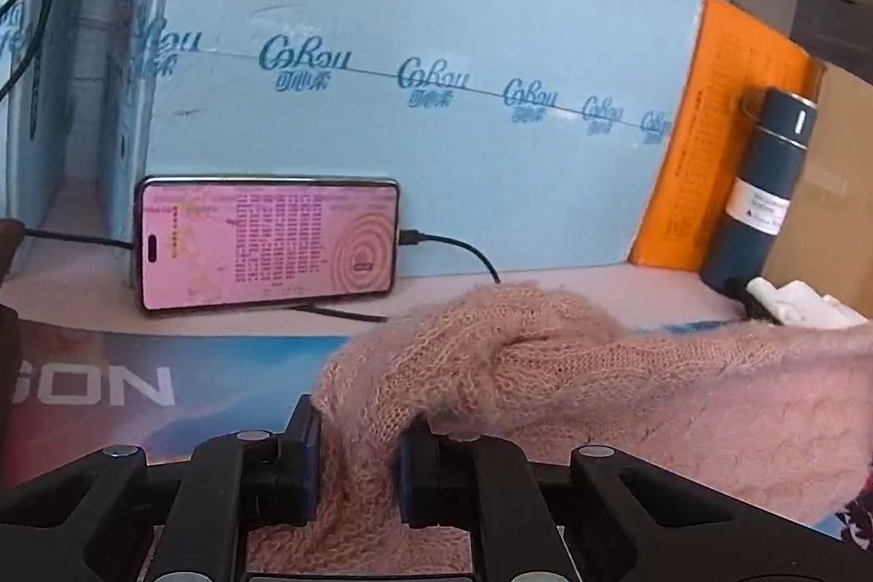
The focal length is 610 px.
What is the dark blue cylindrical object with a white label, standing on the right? Bottle
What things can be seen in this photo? A phone, cables, boxes, a bottle, a pink knitted item, a mat and a black gripper
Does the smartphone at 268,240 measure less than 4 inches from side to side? Yes
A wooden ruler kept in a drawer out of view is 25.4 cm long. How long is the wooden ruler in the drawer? 25.4 cm
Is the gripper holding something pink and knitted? Yes, the pink knitted fabric is between the gripper's jaws.
